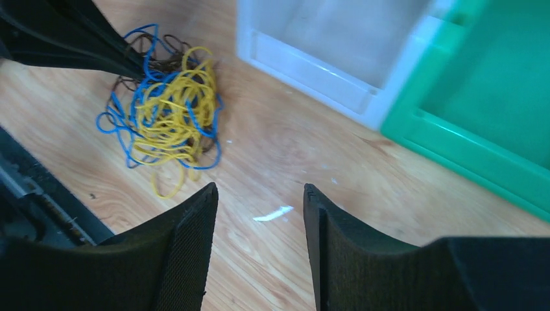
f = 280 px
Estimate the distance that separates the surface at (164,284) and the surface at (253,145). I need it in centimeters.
17.2 centimetres
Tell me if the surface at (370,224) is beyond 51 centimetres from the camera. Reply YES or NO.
NO
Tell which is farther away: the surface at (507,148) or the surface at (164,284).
the surface at (507,148)
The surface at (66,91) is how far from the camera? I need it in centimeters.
30.4 centimetres
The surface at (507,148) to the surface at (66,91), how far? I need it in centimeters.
40.8 centimetres
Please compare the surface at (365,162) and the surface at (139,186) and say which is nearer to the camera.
the surface at (365,162)
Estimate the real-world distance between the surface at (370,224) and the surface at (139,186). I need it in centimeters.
21.1 centimetres
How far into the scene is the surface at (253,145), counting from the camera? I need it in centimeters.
23.9 centimetres
